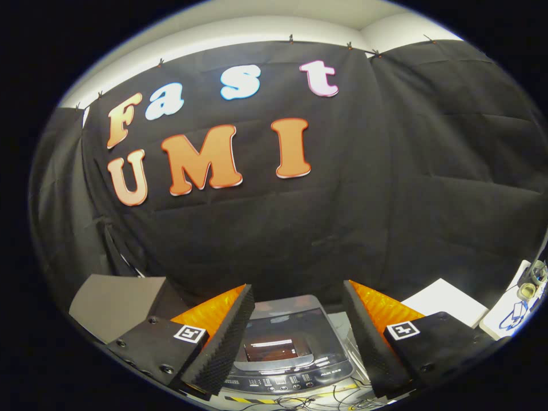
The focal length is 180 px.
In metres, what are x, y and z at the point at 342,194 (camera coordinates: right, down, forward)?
(0.390, -0.075, 1.008)

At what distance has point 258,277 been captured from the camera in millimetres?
1088

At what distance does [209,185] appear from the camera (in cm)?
88.6

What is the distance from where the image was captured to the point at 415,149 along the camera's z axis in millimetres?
803

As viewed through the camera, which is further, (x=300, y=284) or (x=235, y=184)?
(x=300, y=284)

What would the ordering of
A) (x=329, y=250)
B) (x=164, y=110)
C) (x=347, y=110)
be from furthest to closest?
(x=329, y=250) > (x=347, y=110) > (x=164, y=110)

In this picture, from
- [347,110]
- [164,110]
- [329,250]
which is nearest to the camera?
[164,110]

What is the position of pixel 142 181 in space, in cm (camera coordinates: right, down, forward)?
(-72.7, -15.3, 80.4)

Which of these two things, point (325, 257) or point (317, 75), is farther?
point (325, 257)

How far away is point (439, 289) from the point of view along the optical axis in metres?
0.42

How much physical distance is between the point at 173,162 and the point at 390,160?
4.115ft

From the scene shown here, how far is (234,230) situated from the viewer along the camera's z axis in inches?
38.46

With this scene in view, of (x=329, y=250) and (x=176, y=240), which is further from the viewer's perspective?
(x=329, y=250)

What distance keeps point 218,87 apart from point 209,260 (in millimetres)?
1125

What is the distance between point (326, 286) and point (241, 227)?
0.80 metres

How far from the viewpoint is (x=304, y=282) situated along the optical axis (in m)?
1.15

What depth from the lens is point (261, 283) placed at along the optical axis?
3.631 ft

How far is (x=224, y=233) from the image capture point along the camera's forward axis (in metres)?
0.97

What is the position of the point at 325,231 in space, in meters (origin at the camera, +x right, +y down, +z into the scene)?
(0.306, 0.179, 1.060)

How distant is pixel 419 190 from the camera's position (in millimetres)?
844

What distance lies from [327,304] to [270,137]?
4.745ft

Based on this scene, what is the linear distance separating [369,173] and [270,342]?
3.608ft

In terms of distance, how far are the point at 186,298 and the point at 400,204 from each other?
5.836ft
